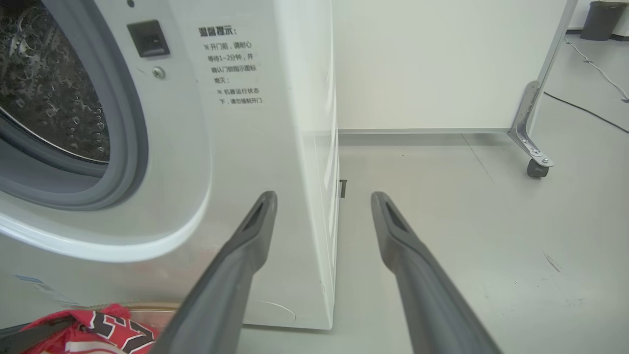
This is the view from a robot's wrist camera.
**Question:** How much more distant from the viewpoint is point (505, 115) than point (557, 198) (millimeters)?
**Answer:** Approx. 122 millimetres.

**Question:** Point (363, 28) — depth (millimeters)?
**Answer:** Approx. 635 millimetres.

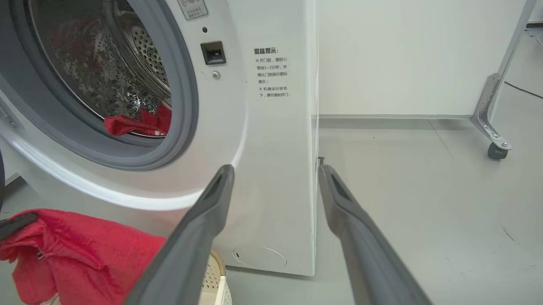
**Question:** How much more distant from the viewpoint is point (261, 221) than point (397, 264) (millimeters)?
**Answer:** Approx. 281 millimetres.

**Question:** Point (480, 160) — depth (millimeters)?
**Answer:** Approx. 686 millimetres.

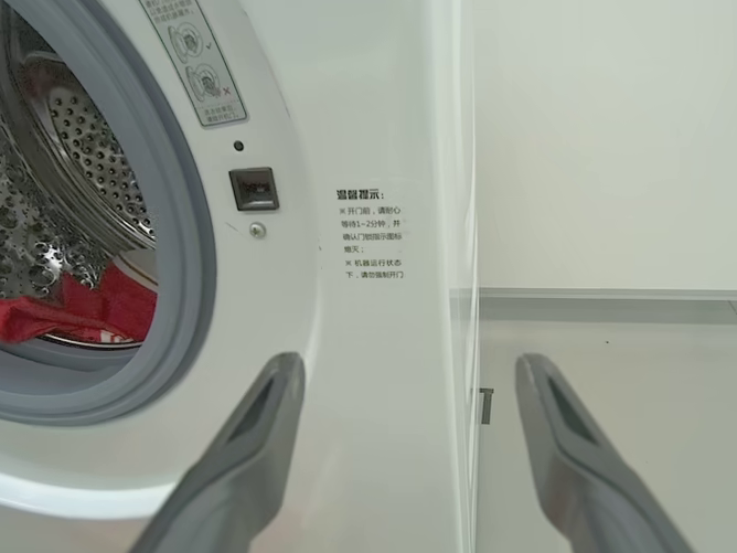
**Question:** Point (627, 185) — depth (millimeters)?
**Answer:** Approx. 824 millimetres.

